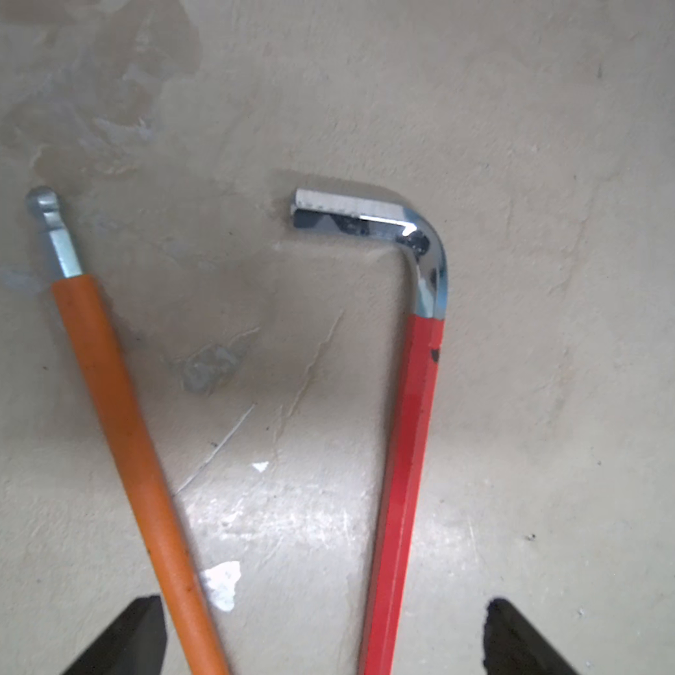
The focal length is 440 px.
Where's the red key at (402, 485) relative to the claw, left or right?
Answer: right
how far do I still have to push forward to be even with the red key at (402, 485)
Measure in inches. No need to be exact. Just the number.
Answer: 2
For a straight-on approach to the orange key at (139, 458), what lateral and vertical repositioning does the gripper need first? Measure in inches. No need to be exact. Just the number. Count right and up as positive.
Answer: [-2, 0]
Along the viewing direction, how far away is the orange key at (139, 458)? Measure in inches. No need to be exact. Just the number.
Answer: 5
